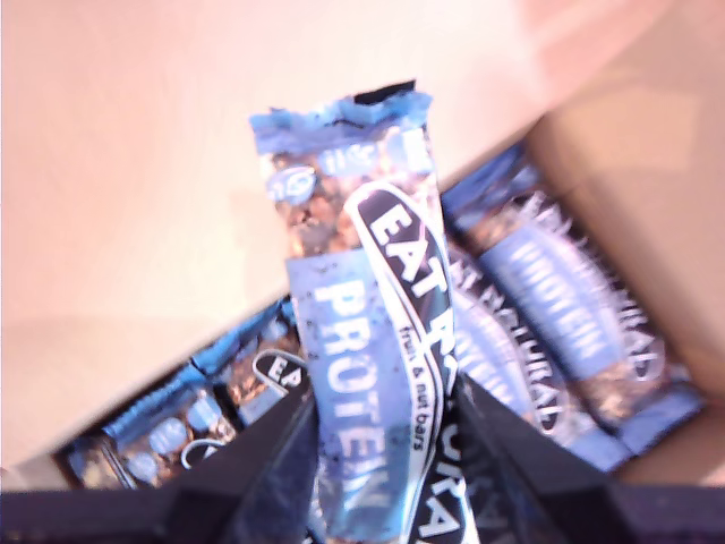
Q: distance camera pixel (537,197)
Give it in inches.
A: About 8 in.
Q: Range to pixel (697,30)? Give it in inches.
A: I'd say 6 in.
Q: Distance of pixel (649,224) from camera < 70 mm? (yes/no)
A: no
